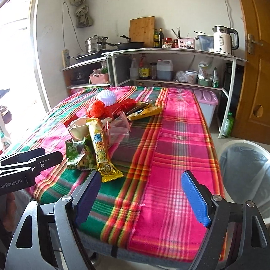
From where the picture was taken, the point at (187, 108) is about 35.0 cm away.
Measured from the camera, the point at (102, 128) is 22.1 cm away.
Looking through the camera, the point at (174, 151) is about 21.4 cm away.
Ranking the point at (71, 182) and the point at (226, 83) by depth, the farther comes out as the point at (226, 83).
